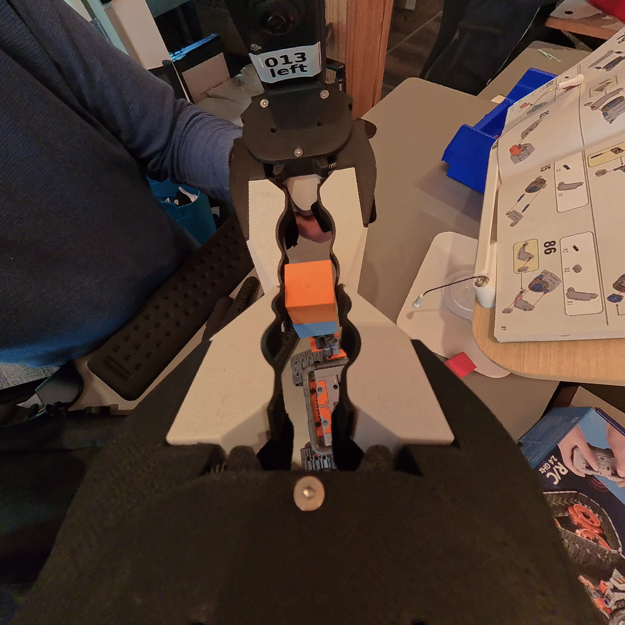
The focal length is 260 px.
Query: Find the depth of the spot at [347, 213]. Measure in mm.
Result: 167 millimetres
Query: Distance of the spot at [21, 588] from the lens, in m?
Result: 0.250 metres
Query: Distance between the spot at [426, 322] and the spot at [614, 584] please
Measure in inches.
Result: 11.8 inches
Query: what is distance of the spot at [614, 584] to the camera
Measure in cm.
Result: 23.2 centimetres
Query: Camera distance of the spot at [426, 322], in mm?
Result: 405 millimetres
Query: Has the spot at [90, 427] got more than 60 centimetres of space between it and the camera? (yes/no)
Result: No
